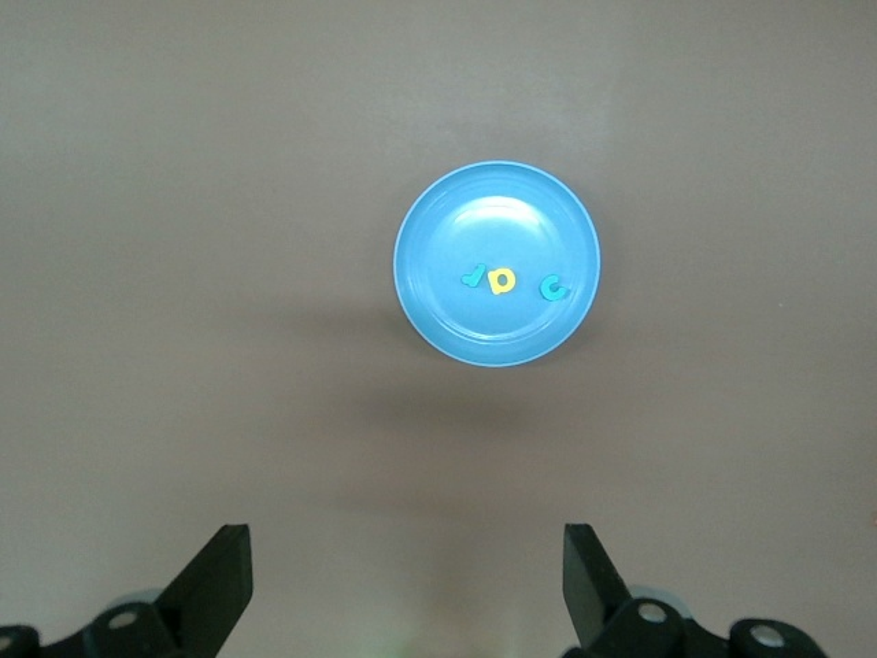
Please report the distance between the lens and the blue plate @ (498,247).
Answer: Around 525 mm
Across and up/down, how far is the blue plate @ (498,247) from where the TCP is pointing?
Answer: 64 mm right; 117 mm up
